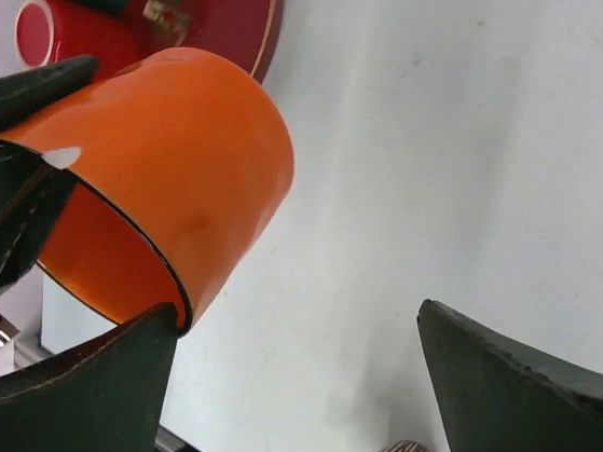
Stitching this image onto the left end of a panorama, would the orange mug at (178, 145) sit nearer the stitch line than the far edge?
No.
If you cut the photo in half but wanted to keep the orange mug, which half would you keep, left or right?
Left.
